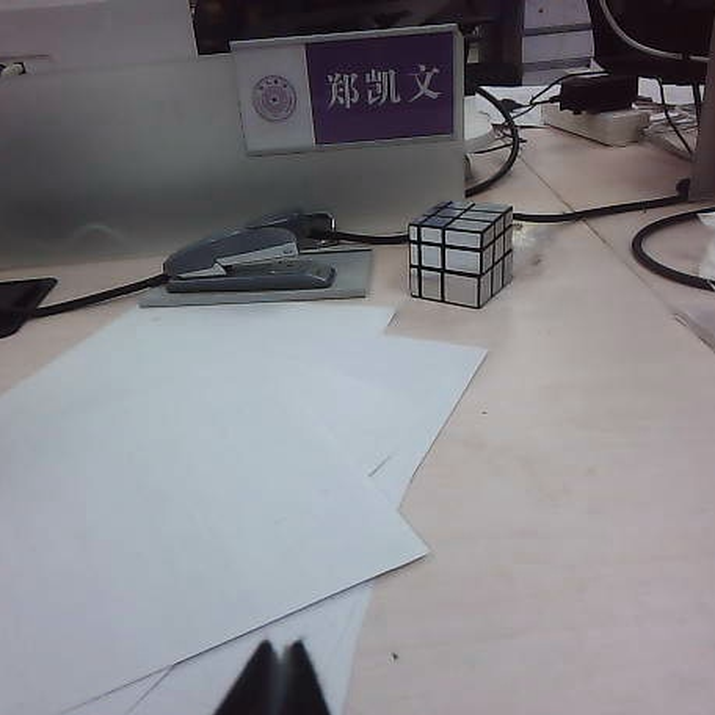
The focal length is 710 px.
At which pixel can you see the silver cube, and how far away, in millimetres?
(460, 250), 497 millimeters

